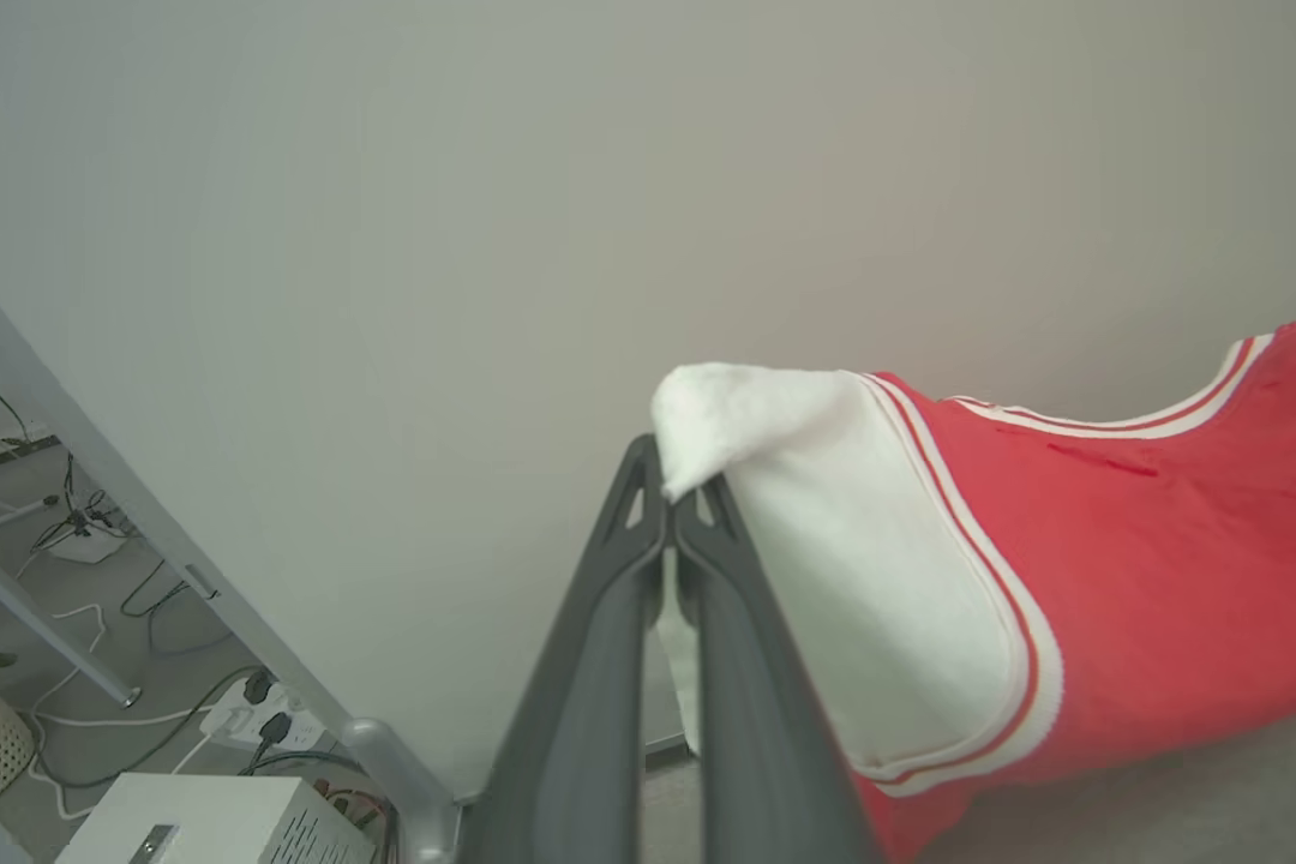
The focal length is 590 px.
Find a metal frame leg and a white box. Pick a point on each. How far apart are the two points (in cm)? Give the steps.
Metal frame leg: pixel (93, 435), depth ≈ 35.0 cm
White box: pixel (226, 821), depth ≈ 53.9 cm
Gap in the image plane ≈ 38.3 cm
Depth gap = 53.9 - 35.0 = 18.9 cm
Distance = sqrt(gap in the image plane^2 + depth gap^2) = sqrt(38.3^2 + 18.9^2) = 42.7 cm
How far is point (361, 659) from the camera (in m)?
0.469
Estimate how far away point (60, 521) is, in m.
1.511
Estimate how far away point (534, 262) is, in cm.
33.6
